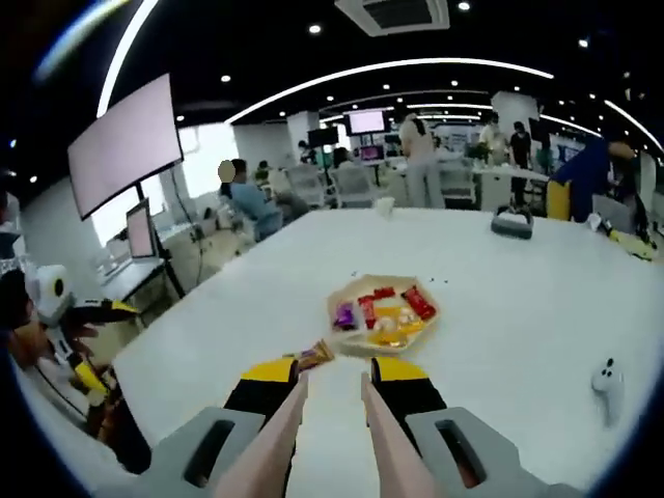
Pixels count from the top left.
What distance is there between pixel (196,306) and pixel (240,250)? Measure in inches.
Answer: Around 111.1 in, point to point.
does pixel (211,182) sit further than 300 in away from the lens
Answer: no
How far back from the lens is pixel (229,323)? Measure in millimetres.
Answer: I'd estimate 446 mm.
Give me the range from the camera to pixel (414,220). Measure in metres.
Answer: It's about 0.819 m away.
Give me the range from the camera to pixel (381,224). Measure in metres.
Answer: The camera is 0.842 m from pixel (381,224).
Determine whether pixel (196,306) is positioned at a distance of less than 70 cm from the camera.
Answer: yes
